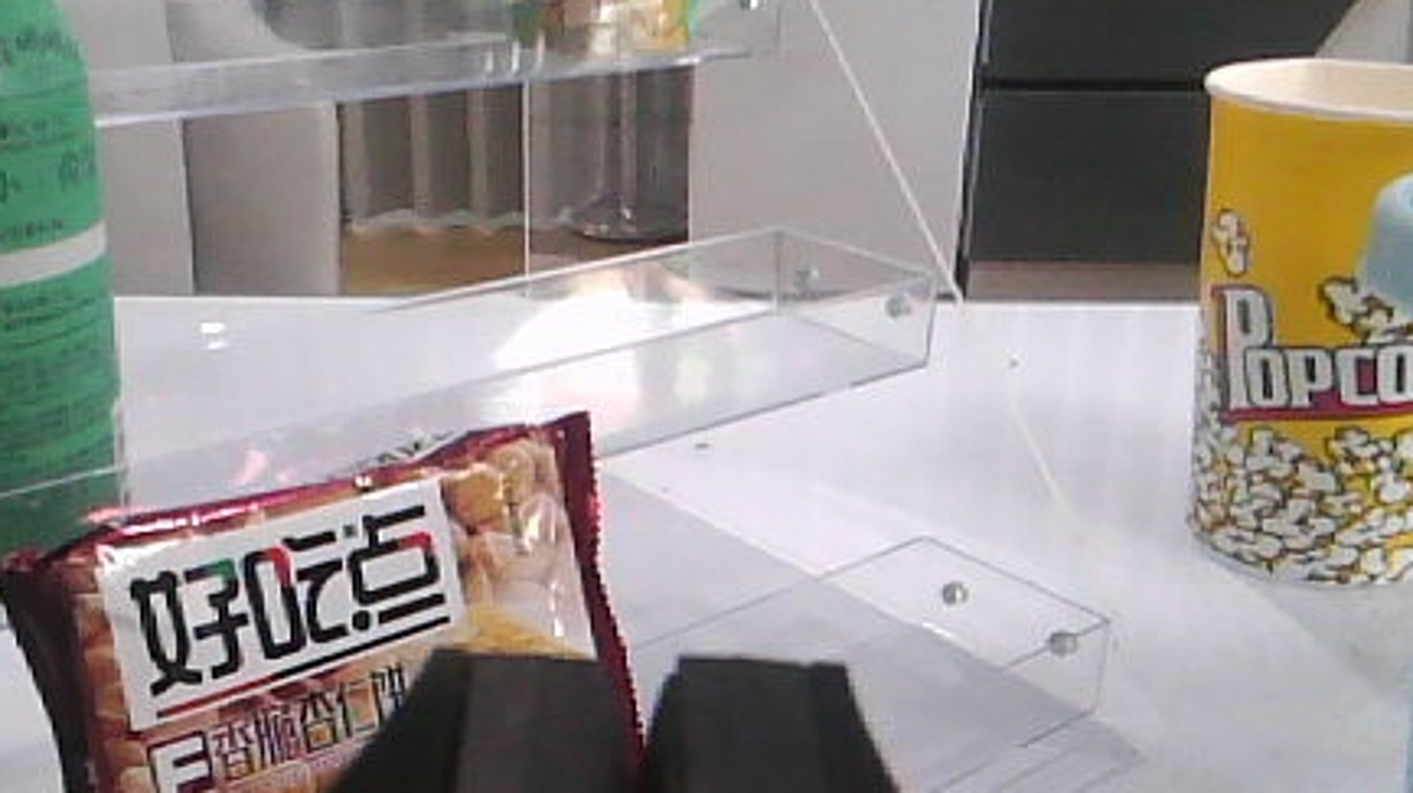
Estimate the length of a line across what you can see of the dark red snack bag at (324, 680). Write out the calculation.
Real span ≈ 13.2 cm
Opposite edges: (61, 752), (606, 603)
Span in pixels = √((606 - 61)² + (752 - 603)²) = 565 px
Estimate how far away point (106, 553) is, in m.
0.33
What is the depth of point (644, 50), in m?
0.51
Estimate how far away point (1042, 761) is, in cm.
48.8
